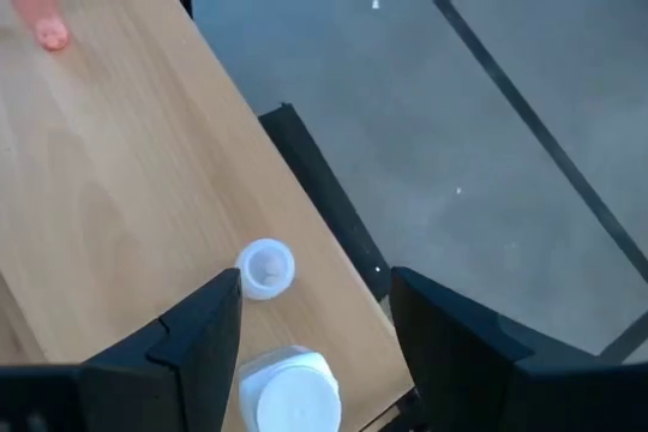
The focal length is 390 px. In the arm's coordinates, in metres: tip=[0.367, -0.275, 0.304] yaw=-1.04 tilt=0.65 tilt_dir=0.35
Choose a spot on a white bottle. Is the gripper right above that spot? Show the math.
White bottle: pixel (289, 394)
Spot straight below the gripper: (266, 311)
Offset right in the image ≈ 0.004 m
Offset up in the image ≈ -0.041 m
Image right, in the arm's axes = (cos(yaw), sin(yaw)) = (cos(-1.04), sin(-1.04)) = (0.506, -0.862)
Image up, in the arm's axes = (-sin(yaw), cos(yaw)) = (0.862, 0.506)
Move = offset right · image right + offset up · image up = 0.004 · (0.506, -0.862) + (-0.041) · (0.862, 0.506) = (-0.033, -0.024) m
New position = tip + move = (0.367, -0.275) + (-0.033, -0.024) = (0.334, -0.299) m
Distance to move = √((-0.033)² + (-0.024)²) = 0.041 m
Lined up (within 0.02 m)? 0.041 ≥ 0.02, so no
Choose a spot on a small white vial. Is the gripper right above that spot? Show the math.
Small white vial: pixel (267, 267)
Spot straight below the gripper: (266, 311)
Offset right in the image ≈ -0.006 m
Offset up in the image ≈ 0.020 m
Image right, in the arm's axes = (cos(yaw), sin(yaw)) = (cos(-1.04), sin(-1.04)) = (0.506, -0.862)
Image up, in the arm's axes = (-sin(yaw), cos(yaw)) = (0.862, 0.506)
Move = offset right · image right + offset up · image up = -0.006 · (0.506, -0.862) + 0.020 · (0.862, 0.506) = (0.014, 0.015) m
New position = tip + move = (0.367, -0.275) + (0.014, 0.015) = (0.381, -0.260) m
Distance to move = √(0.014² + 0.015²) = 0.021 m
Lined up (within 0.02 m)? 0.021 ≥ 0.02, so no
